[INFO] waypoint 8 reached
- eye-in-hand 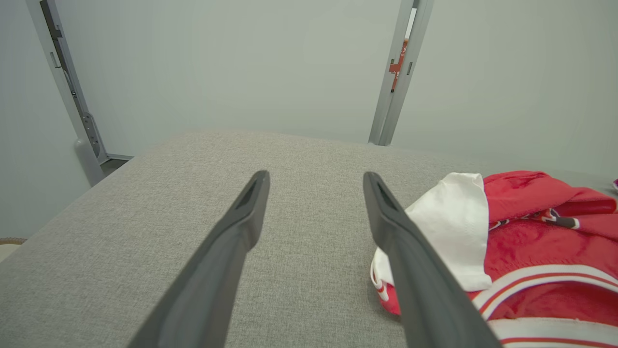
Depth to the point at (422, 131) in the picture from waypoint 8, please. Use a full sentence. Measured from the camera, the point at (422, 131) in the picture from waypoint 8 is 29.8 inches away.
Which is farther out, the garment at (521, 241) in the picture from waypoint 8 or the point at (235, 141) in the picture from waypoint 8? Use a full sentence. When the garment at (521, 241) in the picture from waypoint 8 and the point at (235, 141) in the picture from waypoint 8 are compared by camera distance, the farther is the point at (235, 141) in the picture from waypoint 8.
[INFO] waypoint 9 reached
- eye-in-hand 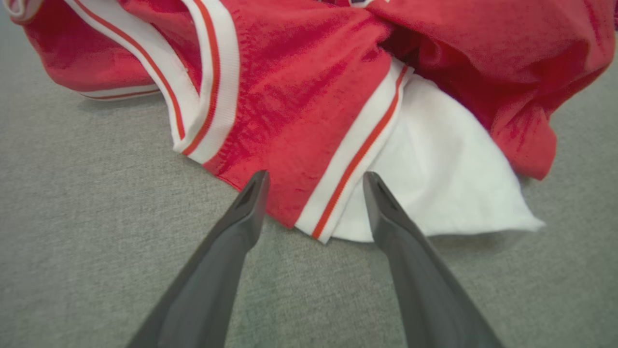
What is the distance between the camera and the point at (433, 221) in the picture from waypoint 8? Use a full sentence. From where the picture was taken, the point at (433, 221) in the picture from waypoint 8 is about 8.4 inches away.
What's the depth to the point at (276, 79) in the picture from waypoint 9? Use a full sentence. The point at (276, 79) in the picture from waypoint 9 has a depth from the camera of 4.7 inches.
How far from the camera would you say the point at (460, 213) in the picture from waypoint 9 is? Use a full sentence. The point at (460, 213) in the picture from waypoint 9 is at a depth of 4.0 inches.
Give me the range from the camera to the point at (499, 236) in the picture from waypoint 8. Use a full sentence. The point at (499, 236) in the picture from waypoint 8 has a depth from the camera of 9.0 inches.
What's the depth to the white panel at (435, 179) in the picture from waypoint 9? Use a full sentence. From the lens, the white panel at (435, 179) in the picture from waypoint 9 is about 4.4 inches away.
